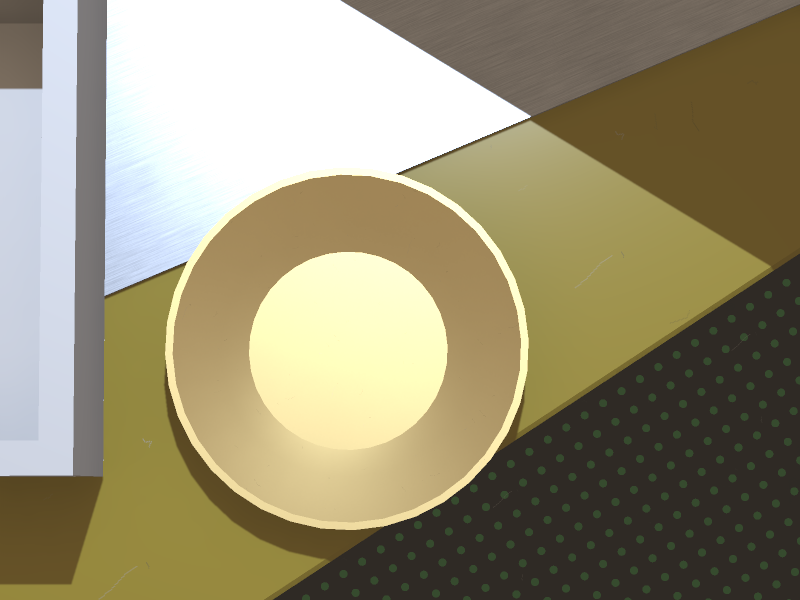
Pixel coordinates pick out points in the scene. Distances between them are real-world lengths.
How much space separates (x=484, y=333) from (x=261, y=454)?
0.102 m

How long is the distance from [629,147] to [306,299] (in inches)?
5.81

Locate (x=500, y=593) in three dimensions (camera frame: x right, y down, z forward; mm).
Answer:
(76, 223, 1570)

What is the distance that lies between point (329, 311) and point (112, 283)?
9.0cm

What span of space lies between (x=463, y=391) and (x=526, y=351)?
0.032 metres

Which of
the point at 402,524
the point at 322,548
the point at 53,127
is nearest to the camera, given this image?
the point at 53,127

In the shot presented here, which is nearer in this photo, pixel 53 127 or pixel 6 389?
pixel 53 127

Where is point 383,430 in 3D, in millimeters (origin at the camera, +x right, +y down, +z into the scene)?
(-7, 53, 840)

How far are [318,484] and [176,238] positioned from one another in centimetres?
11.7

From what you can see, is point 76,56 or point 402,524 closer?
point 76,56

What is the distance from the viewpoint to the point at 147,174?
0.851 m

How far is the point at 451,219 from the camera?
83.1 cm

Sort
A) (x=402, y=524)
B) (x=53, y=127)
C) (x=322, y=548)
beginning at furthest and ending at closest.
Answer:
(x=402, y=524) → (x=322, y=548) → (x=53, y=127)

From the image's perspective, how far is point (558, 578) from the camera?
157.1 centimetres

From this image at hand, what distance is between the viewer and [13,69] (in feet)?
2.797

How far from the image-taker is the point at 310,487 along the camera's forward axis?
0.828 meters

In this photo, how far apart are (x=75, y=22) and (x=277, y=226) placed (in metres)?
0.119

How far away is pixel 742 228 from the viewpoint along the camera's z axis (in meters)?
0.851

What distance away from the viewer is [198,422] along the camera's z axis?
0.824m

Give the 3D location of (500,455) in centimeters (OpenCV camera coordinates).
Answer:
(7.7, 11.9, 157.9)

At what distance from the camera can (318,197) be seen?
2.740 feet

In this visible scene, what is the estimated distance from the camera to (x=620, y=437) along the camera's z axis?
1.580m

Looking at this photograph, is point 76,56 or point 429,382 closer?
point 76,56
